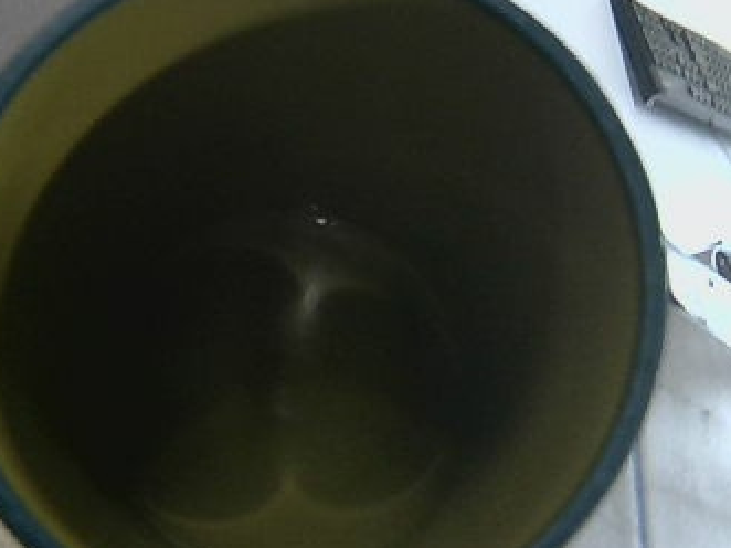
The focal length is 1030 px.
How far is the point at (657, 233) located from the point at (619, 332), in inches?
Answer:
0.5 in
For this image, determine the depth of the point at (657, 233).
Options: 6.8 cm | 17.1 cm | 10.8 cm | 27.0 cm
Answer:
10.8 cm
